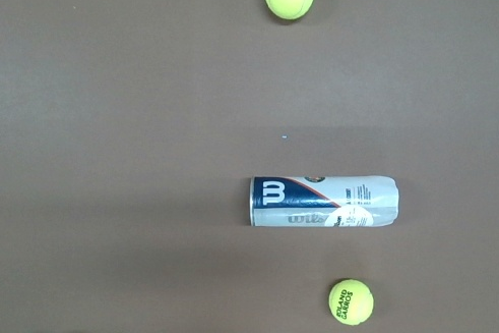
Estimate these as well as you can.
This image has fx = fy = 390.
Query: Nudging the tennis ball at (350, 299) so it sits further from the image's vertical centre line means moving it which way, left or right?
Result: Right.
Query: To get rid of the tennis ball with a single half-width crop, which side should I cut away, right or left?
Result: Right.
